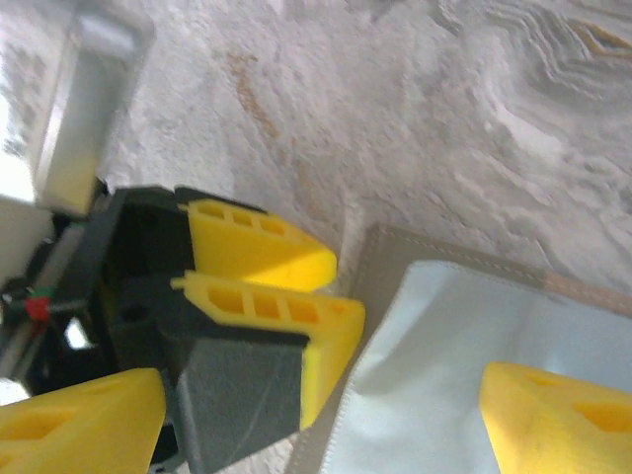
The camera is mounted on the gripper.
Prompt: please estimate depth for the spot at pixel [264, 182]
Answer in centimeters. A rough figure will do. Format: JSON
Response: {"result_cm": 20}

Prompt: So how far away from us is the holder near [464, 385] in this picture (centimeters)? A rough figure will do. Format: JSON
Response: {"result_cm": 12}

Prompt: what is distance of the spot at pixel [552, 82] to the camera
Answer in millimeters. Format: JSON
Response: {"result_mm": 124}

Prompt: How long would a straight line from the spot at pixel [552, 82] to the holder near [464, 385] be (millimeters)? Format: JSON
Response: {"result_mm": 101}

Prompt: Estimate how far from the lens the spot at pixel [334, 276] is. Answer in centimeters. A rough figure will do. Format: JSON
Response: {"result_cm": 16}

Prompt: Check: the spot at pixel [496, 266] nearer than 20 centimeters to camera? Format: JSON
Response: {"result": true}

